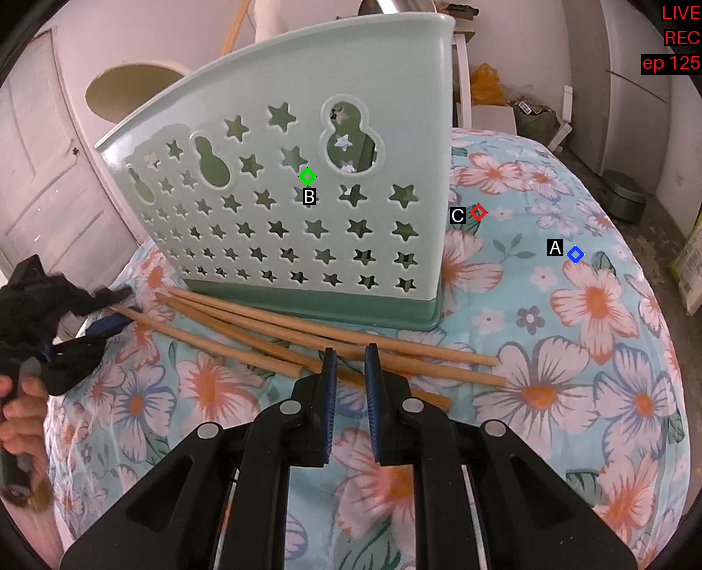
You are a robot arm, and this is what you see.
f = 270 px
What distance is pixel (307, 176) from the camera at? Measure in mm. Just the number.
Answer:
91
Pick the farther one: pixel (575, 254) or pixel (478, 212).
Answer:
pixel (478, 212)
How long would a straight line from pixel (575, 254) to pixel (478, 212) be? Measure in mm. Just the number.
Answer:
83
